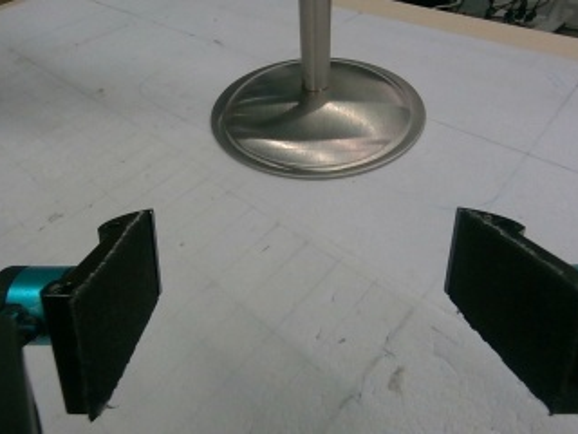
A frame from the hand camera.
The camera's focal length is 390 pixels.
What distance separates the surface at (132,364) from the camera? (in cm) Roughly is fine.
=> The camera is 16 cm from the surface at (132,364).
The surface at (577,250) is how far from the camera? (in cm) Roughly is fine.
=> It's about 19 cm away.
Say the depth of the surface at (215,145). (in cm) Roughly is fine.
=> 26 cm.
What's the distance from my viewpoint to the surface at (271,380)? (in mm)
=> I'd say 154 mm.
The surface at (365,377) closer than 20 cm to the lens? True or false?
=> True.
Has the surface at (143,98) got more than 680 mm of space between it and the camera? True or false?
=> False.
